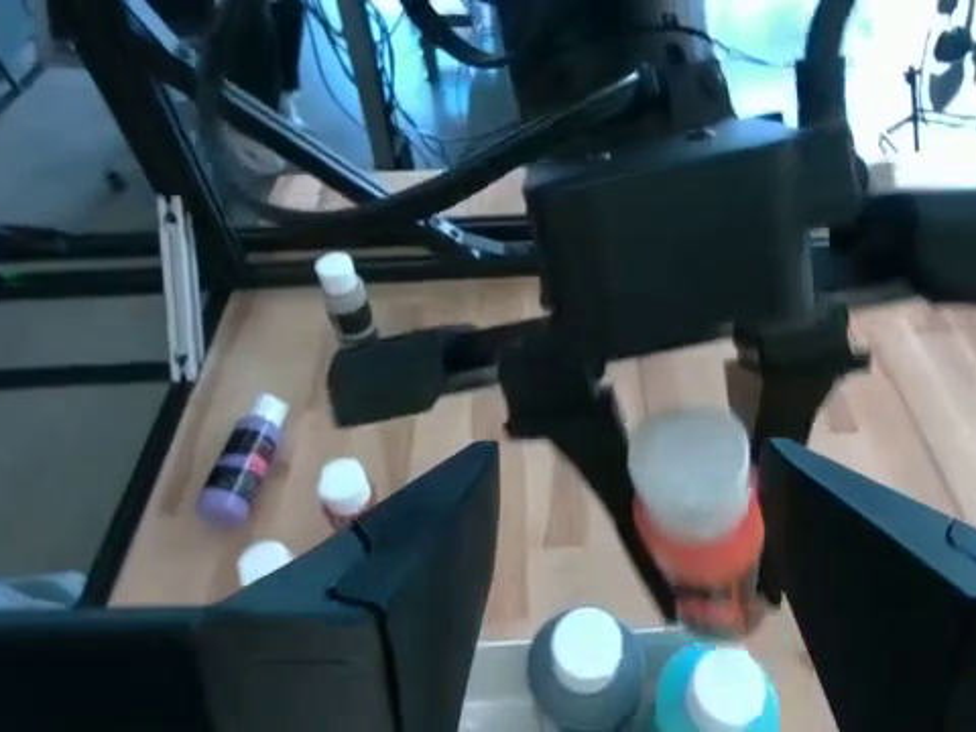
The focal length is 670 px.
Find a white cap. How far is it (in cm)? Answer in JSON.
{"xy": [688, 458], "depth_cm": 15.2}
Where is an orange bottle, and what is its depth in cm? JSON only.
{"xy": [700, 525], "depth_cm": 15.2}
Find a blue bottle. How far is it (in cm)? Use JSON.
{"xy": [714, 694], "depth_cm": 24.2}
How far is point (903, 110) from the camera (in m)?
2.500
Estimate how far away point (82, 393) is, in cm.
158.3
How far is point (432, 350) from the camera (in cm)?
16.6
